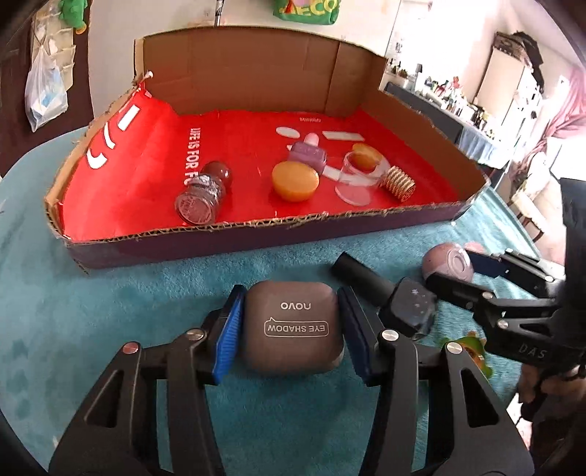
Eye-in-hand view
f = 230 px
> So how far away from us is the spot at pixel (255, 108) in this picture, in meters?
0.304 meters
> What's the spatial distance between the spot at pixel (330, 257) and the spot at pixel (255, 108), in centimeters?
26.8 centimeters
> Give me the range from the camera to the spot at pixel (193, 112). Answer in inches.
10.8 inches
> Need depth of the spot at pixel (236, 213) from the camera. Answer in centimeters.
16.1 centimeters
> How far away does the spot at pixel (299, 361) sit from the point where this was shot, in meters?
0.091 meters
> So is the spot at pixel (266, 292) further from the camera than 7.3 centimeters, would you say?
Yes
